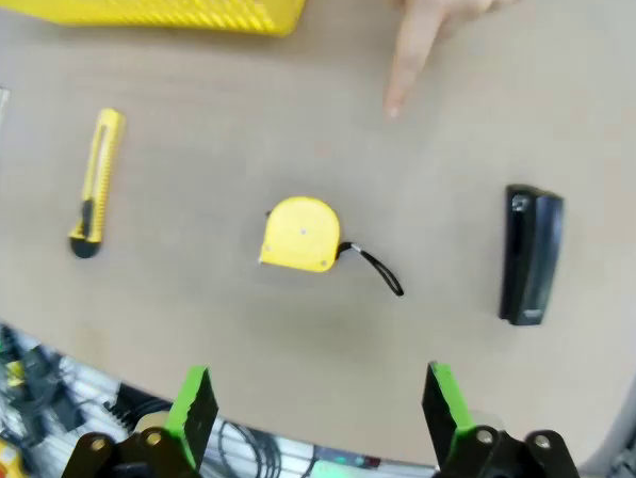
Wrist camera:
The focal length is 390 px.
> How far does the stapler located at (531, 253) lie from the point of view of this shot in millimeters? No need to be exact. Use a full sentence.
As far as I can tell, the stapler located at (531, 253) is 269 mm from the camera.
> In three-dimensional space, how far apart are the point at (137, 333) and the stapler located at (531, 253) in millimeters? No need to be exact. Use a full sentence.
The direct distance between the point at (137, 333) and the stapler located at (531, 253) works out to 355 mm.
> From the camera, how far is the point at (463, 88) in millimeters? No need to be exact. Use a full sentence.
From the lens, the point at (463, 88) is about 307 mm away.
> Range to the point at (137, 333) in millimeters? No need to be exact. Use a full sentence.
The image puts the point at (137, 333) at a depth of 337 mm.
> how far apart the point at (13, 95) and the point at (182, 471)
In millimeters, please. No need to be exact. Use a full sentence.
In the real scene, the point at (13, 95) and the point at (182, 471) are separated by 470 mm, point to point.
